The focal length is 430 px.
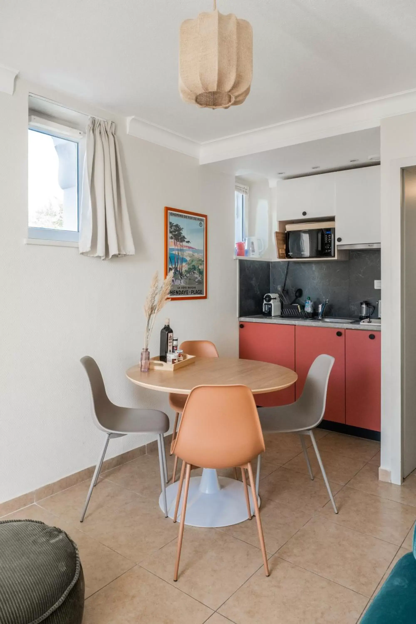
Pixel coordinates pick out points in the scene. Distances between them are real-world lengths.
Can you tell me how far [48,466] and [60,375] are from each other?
572mm

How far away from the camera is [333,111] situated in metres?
3.04

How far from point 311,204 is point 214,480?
8.80 feet

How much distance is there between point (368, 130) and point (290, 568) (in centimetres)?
273

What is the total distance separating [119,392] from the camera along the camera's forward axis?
3.17 meters

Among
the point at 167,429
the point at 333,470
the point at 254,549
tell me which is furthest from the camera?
the point at 333,470

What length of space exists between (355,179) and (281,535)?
2937 mm

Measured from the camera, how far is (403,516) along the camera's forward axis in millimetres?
2443

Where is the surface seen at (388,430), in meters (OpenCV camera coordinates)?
(1.21, 0.79, 2.91)

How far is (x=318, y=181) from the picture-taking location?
13.3 feet

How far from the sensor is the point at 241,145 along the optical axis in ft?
11.7

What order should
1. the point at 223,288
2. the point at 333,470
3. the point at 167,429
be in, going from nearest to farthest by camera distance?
the point at 167,429, the point at 333,470, the point at 223,288

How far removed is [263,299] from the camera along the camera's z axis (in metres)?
4.73

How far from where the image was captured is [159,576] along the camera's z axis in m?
1.96

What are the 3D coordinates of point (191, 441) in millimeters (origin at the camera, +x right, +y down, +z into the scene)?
(-73, 589, 1976)

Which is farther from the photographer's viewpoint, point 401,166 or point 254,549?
point 401,166

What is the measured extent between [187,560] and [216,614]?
14.3 inches

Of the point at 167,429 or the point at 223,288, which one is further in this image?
the point at 223,288

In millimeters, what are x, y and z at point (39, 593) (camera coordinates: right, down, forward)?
(-563, 937, 1443)

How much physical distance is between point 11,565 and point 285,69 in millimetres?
2690

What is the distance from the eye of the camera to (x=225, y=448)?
77.1 inches

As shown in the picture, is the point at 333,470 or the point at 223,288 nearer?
the point at 333,470

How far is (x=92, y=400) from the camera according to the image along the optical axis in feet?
8.11
